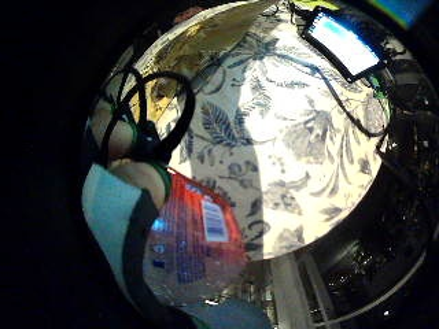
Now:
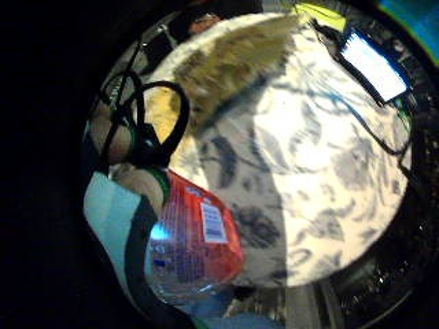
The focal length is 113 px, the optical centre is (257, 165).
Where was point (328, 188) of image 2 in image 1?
[277, 159]
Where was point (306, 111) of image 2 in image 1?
[256, 87]
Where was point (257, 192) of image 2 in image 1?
[210, 164]
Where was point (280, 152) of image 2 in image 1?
[229, 126]
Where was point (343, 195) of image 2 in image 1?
[295, 167]
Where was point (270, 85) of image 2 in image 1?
[225, 66]
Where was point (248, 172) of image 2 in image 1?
[202, 145]
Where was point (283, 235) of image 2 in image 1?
[238, 205]
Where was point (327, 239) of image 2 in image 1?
[283, 212]
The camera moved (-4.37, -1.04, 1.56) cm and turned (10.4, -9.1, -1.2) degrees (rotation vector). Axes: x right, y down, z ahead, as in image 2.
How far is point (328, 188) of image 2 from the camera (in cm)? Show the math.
In image 1: (277, 159)
Lens distortion: too large to triangulate
Depth by eye ~ 13.0 cm
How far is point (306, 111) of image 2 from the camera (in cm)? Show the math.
In image 1: (256, 87)
Lens distortion: too large to triangulate
Depth by eye ~ 13.2 cm
